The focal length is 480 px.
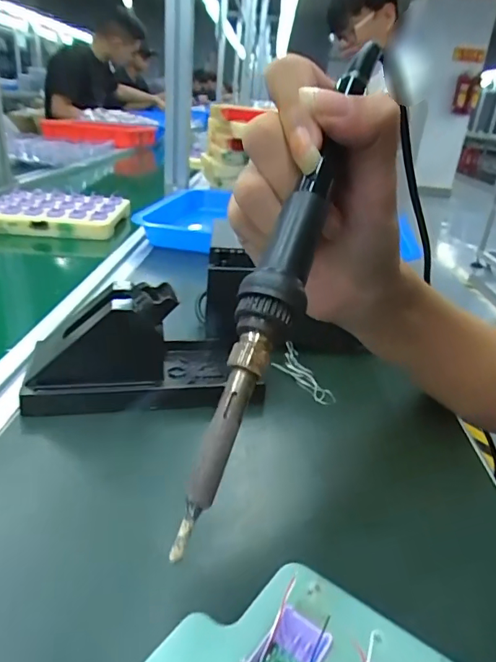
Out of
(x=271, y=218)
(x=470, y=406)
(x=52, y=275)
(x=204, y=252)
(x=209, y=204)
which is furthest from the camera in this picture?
(x=52, y=275)

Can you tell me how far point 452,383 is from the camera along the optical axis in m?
0.337

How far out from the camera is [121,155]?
1609 mm

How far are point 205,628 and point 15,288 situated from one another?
103.0 centimetres

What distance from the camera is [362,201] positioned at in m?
0.200

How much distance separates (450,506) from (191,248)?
45.2cm

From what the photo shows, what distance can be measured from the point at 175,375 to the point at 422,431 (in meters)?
0.187

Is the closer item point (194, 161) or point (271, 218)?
point (271, 218)

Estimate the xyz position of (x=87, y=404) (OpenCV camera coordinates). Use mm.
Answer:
(-104, 47, 313)

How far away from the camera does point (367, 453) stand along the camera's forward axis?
1.189ft

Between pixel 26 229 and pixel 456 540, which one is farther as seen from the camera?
pixel 26 229

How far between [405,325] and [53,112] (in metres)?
2.731

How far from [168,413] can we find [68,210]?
1.712 feet

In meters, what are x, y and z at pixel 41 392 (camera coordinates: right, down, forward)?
(-0.130, 0.039, 0.305)

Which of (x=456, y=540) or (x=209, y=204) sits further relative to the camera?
(x=209, y=204)

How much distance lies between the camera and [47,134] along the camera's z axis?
5.499 feet

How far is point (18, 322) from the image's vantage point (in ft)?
3.710

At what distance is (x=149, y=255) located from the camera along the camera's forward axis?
0.636m

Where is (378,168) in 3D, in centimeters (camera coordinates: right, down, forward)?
(5.1, -6.3, 18.7)

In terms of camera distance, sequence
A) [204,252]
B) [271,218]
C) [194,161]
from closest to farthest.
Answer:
1. [271,218]
2. [204,252]
3. [194,161]

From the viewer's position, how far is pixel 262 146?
186 millimetres

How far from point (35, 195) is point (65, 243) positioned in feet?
0.495

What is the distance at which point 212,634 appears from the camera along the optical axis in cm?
16.3
